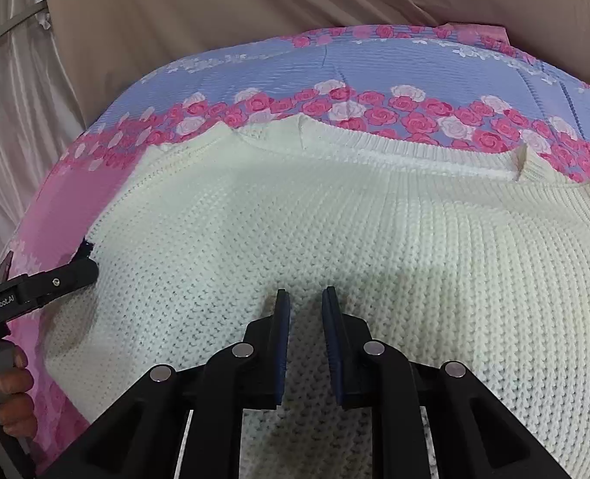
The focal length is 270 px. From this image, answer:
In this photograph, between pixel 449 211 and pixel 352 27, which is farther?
pixel 352 27

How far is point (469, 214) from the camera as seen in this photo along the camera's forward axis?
0.129 metres

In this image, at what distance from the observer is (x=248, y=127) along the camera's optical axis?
8.86 inches

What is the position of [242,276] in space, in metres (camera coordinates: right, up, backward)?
(-0.027, -0.019, -0.135)

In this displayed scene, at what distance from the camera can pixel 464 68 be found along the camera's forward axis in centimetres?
23.3

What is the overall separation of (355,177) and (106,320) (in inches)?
7.35

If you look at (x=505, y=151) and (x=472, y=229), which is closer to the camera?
(x=472, y=229)

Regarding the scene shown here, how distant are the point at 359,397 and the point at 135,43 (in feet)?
2.529

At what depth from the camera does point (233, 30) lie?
0.434m

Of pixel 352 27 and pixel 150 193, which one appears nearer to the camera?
pixel 150 193

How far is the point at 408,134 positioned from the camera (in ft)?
0.655

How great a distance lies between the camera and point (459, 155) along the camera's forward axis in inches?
6.68

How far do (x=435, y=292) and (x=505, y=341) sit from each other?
0.141ft

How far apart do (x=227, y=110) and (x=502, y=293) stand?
323 mm

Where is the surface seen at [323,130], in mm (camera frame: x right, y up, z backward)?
(24, 92, -211)

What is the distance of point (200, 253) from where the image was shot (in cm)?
14.5

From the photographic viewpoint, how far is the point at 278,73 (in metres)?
0.309

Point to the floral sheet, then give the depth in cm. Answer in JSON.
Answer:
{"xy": [387, 67], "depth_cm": 26.3}
